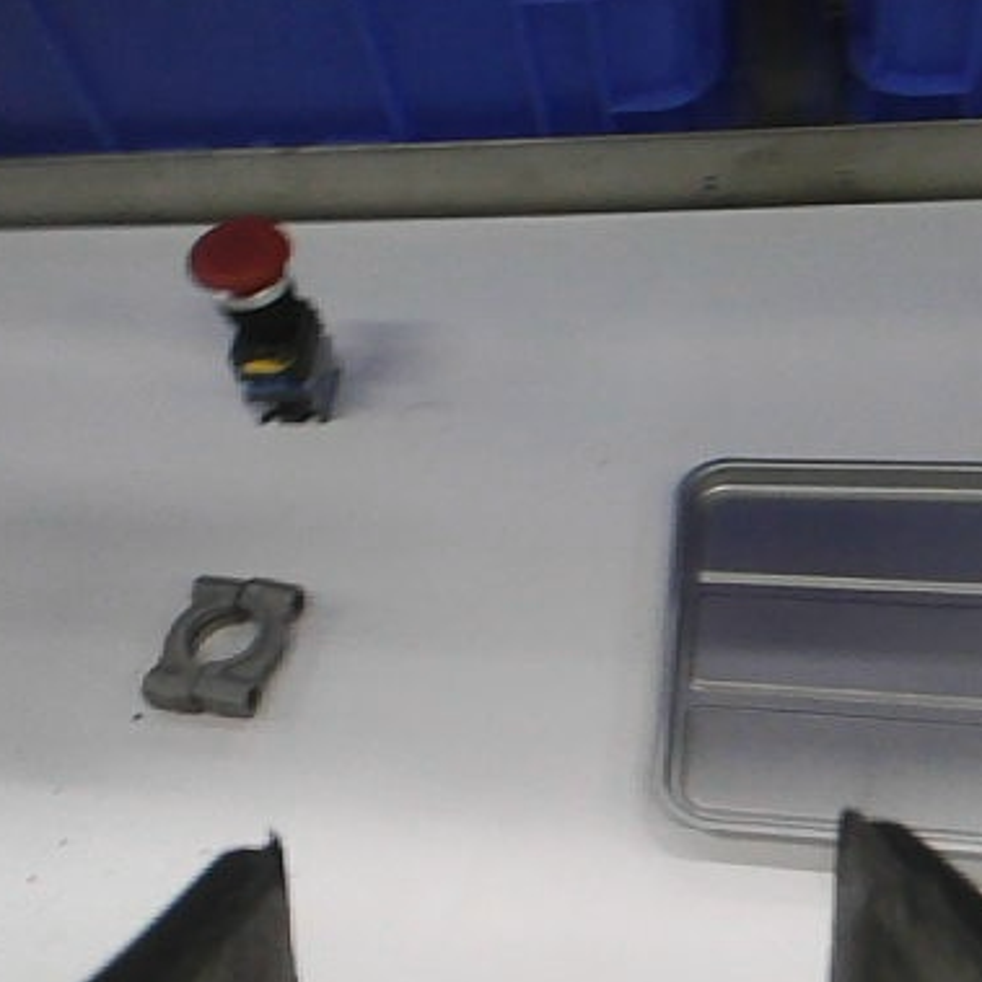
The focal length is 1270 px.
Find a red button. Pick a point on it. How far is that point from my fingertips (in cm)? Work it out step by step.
Where the fingertips would meet: at (568, 929), depth ≈ 11.7 cm
Red button: at (242, 257), depth ≈ 45.8 cm
Ahead = object depth - fingertip depth = 45.8 - 11.7 = 34.1 cm
Right of the fingertips ≈ -10.8 cm
Down from the fingertips ≈ -14.7 cm
Total distance = √(ahead² + right² + down²) = √(34.1² + (-10.8)² + (-14.7)²) = 38.7 cm
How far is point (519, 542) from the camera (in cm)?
45.8
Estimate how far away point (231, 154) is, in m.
0.575
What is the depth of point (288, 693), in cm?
43.2
